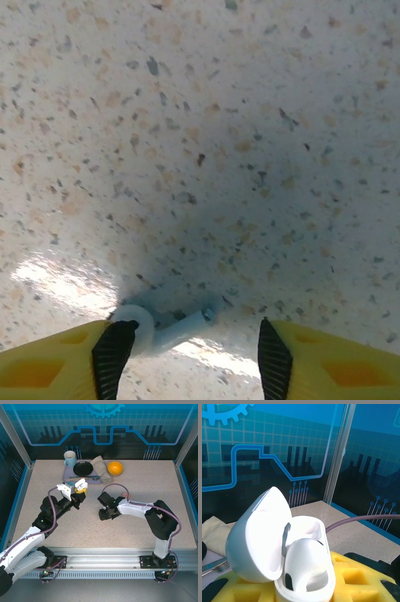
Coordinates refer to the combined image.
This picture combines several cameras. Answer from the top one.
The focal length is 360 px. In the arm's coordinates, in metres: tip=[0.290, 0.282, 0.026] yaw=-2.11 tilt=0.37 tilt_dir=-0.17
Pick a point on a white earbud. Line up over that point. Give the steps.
White earbud: at (175, 327)
Going straight down, the gripper lands at: (196, 312)
Error right in the image ≈ -0.006 m
Error up in the image ≈ -0.005 m
Image right, in the arm's axes = (cos(yaw), sin(yaw)) = (cos(-2.11), sin(-2.11)) = (-0.513, -0.858)
Image up, in the arm's axes = (-sin(yaw), cos(yaw)) = (0.858, -0.513)
Move = error right * image right + error up * image up = -0.006 * (-0.513, -0.858) + (-0.005) * (0.858, -0.513) = (-0.001, 0.008) m
Target = tip + move = (0.290, 0.282) + (-0.001, 0.008) = (0.289, 0.290) m
Distance to move = sqrt((-0.001)^2 + 0.008^2) = 0.008 m
Lined up already (within 0.02 m)? 0.008 < 0.02, so yes
